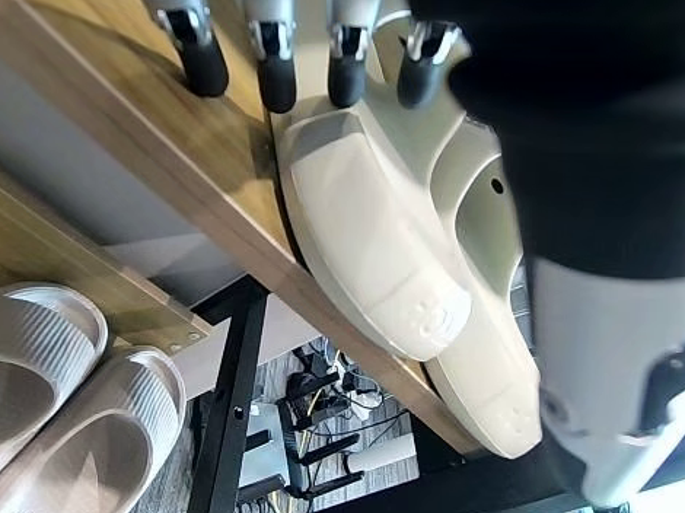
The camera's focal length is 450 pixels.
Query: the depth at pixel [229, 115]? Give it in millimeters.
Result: Pixel [229, 115] sits about 169 mm away.
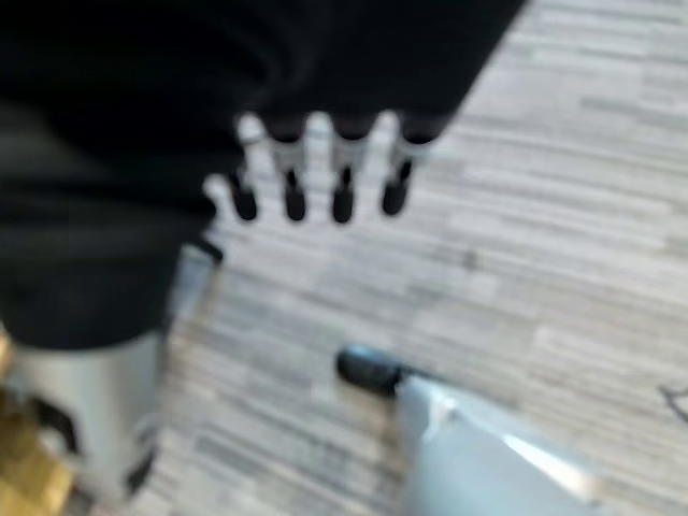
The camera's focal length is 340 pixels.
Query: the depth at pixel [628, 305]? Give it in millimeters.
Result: Pixel [628, 305] sits about 541 mm away.
